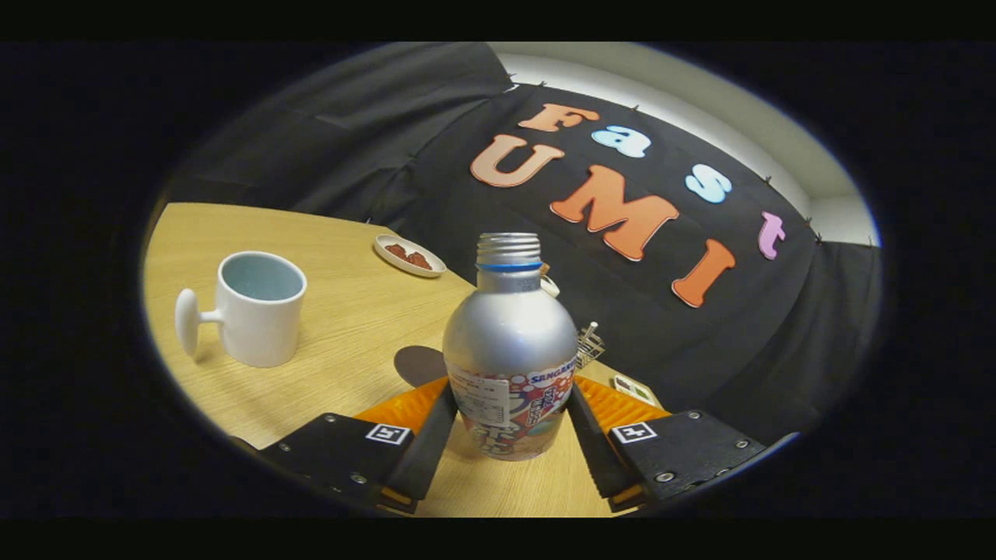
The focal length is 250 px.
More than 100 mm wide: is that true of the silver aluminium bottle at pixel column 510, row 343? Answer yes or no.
No.
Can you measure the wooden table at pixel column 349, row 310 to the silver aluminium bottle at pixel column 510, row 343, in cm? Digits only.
30
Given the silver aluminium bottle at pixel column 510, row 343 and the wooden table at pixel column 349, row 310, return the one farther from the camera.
wooden table
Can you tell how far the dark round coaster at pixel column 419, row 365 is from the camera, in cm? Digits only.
31
